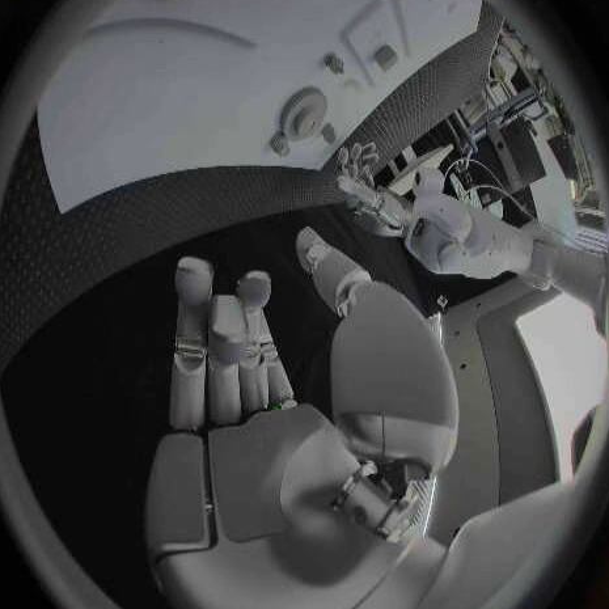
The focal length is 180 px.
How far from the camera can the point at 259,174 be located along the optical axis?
227 mm

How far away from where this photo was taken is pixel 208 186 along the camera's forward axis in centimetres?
17.6

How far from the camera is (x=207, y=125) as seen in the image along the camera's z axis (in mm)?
107

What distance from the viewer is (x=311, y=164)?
286mm

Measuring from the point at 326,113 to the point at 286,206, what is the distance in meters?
0.230

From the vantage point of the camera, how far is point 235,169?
0.183 m

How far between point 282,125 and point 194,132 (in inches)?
3.84

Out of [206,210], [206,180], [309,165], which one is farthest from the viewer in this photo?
[309,165]

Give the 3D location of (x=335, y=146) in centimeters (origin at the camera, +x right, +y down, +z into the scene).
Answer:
(5.9, -23.2, 27.1)

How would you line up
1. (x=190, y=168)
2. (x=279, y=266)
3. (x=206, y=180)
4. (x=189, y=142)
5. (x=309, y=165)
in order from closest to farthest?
1. (x=189, y=142)
2. (x=190, y=168)
3. (x=206, y=180)
4. (x=309, y=165)
5. (x=279, y=266)

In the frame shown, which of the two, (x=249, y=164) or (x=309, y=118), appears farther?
(x=249, y=164)

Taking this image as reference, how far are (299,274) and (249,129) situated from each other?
60.7 centimetres

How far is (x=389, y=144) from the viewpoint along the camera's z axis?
0.388 m

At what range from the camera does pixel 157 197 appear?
12.9 centimetres

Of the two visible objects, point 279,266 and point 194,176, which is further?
point 279,266

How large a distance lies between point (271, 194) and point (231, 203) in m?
0.091

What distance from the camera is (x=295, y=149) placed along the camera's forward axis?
0.724ft

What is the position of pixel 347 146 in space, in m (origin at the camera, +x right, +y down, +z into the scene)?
(0.089, -0.255, 0.295)

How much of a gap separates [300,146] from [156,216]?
0.208m

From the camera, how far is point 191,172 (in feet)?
0.458

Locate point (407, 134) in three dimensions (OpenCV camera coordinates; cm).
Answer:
(30.4, -39.4, 37.0)

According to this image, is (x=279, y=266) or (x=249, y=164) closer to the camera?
(x=249, y=164)
